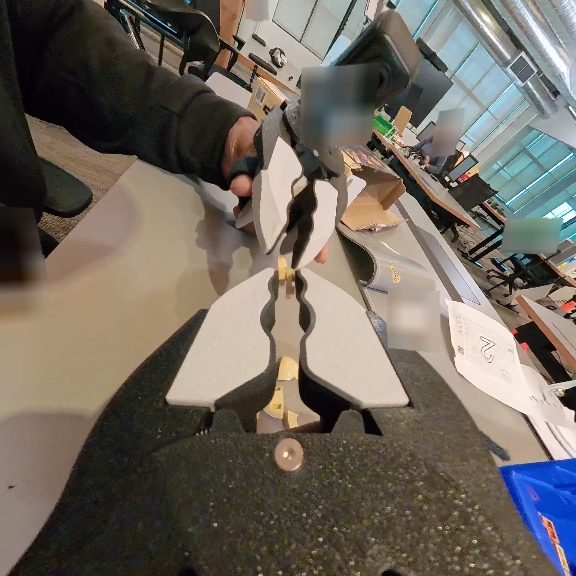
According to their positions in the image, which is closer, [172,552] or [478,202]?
[172,552]

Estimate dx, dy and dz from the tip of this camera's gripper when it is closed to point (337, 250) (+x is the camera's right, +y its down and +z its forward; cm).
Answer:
(7.6, -4.8, 22.6)

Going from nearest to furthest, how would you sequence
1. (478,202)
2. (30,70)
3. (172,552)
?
(172,552), (30,70), (478,202)

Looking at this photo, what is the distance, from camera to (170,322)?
17.8 centimetres

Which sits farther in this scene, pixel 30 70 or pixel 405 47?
pixel 30 70

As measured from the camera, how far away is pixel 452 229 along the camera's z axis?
15.697 feet

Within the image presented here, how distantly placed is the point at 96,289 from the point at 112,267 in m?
0.022

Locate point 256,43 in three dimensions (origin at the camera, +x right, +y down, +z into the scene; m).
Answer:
(-0.254, -1.959, 1.939)

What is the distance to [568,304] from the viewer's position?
2.448 m

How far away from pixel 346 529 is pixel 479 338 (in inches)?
18.42

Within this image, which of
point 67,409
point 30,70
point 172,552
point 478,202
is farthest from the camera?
point 478,202

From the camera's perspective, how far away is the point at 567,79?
4.189 m

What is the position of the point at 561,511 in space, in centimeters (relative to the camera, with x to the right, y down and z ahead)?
(26.5, 21.7, 23.4)

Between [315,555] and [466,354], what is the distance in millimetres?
418

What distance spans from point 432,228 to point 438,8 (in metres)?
7.073

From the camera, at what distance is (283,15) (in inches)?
185.15

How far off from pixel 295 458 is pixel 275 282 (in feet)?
0.264

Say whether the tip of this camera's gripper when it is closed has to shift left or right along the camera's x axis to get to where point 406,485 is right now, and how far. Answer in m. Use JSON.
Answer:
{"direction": "right", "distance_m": 0.023}

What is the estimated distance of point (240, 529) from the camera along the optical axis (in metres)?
0.040

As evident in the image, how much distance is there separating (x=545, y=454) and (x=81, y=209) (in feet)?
2.304

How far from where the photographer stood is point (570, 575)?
0.689 feet

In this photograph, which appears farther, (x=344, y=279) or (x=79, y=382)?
(x=344, y=279)

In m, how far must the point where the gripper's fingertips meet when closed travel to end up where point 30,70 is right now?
0.325

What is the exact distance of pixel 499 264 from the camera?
4888 mm

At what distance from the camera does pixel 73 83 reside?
23.8cm

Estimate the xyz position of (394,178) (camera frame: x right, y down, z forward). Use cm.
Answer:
(25.4, -26.0, 57.6)

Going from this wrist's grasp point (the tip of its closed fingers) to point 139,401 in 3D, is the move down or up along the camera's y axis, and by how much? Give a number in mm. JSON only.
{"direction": "down", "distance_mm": 39}
